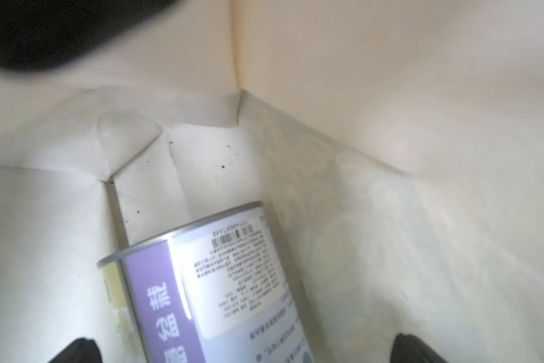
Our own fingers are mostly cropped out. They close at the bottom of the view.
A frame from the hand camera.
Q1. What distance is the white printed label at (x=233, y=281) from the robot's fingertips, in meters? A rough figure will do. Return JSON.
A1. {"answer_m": 0.02}

